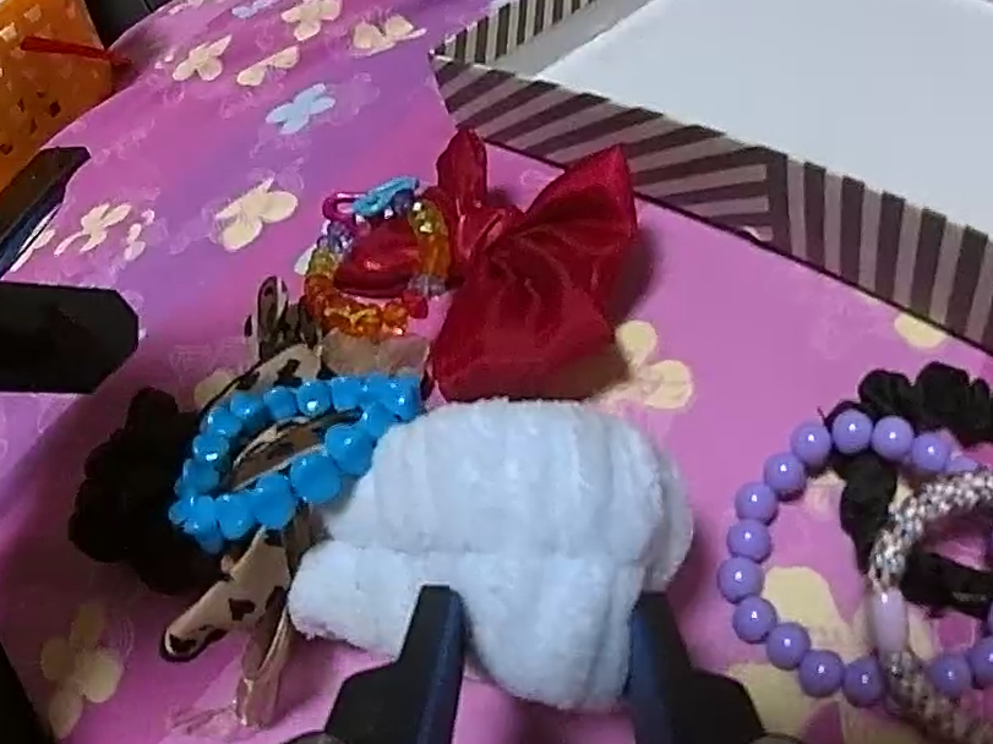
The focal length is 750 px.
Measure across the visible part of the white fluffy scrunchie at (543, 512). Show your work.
Physical size ≈ 6.0 cm
Opposite edges: (352, 489), (662, 588)
Size in the image = √((662 - 352)² + (588 - 489)²) = 325 px
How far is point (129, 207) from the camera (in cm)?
33.4
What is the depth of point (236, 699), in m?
0.154
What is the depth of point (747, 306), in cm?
19.8
